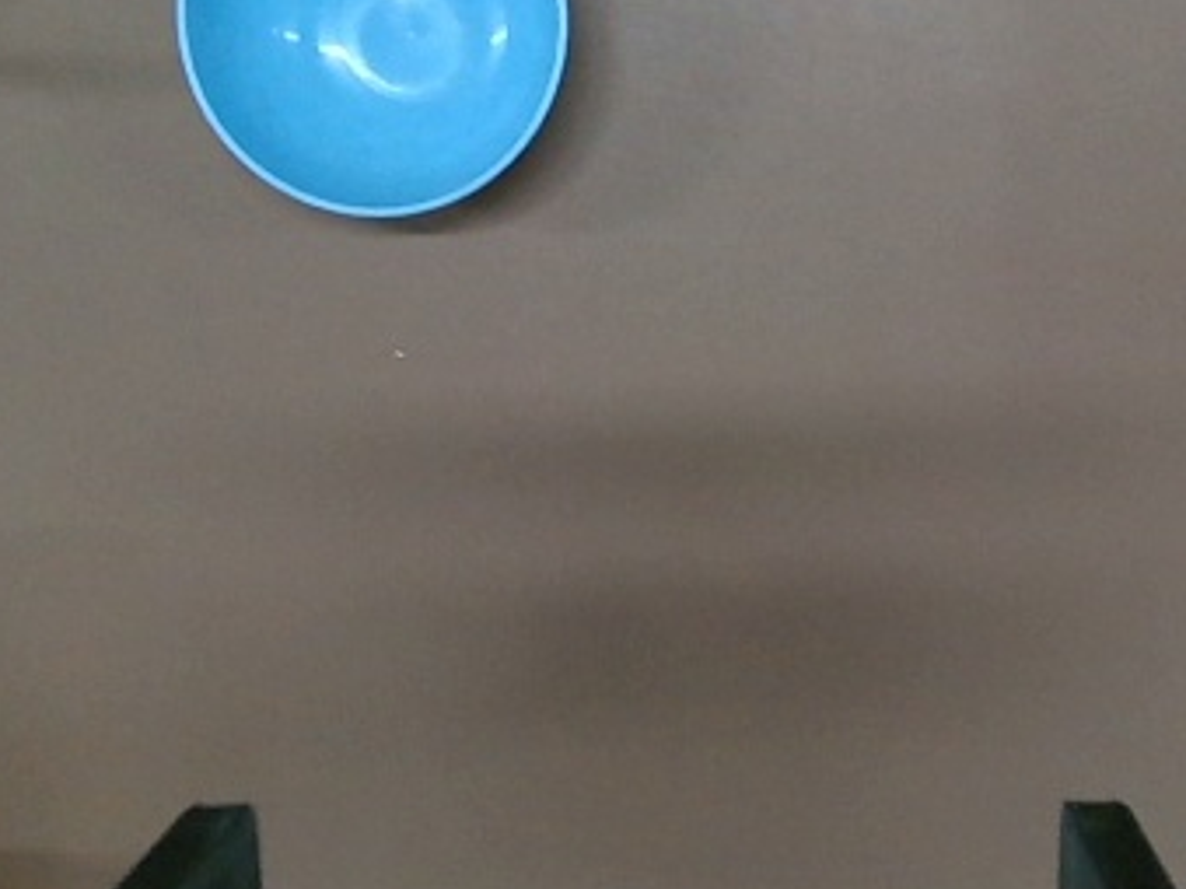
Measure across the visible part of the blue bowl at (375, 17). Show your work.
Physical size ≈ 13.2 cm
Edge pixels: (180, 17), (565, 17)
Size in the image = 565 − 180 = 385 px
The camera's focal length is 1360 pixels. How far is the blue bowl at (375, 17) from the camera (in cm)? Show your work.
Distance from the camera = focal length × physical size / size in the image = 1360 × 13.2 / 385 = 46.6 cm
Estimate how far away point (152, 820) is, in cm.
56.0
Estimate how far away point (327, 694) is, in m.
0.552
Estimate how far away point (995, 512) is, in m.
0.540
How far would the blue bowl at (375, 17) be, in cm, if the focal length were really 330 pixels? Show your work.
Distance from the camera = focal length × physical size / size in the image = 330 × 13.2 / 385 = 11.3 cm
